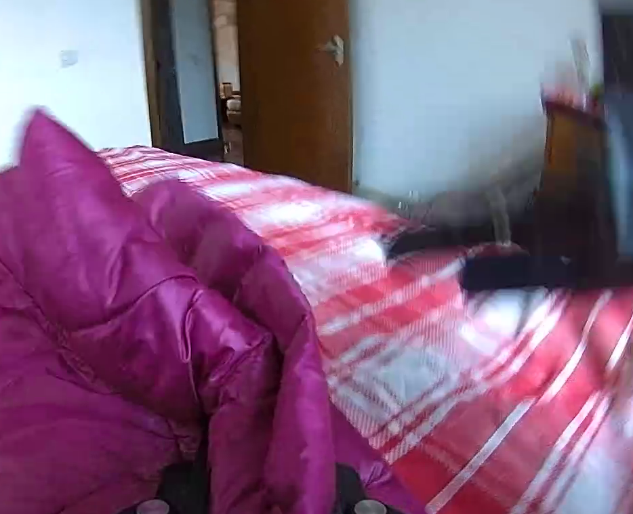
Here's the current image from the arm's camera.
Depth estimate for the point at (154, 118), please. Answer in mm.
2281
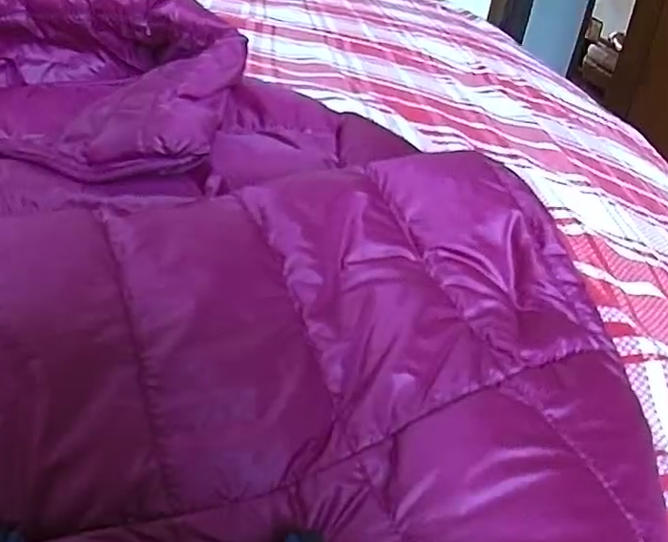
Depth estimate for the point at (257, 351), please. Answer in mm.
135
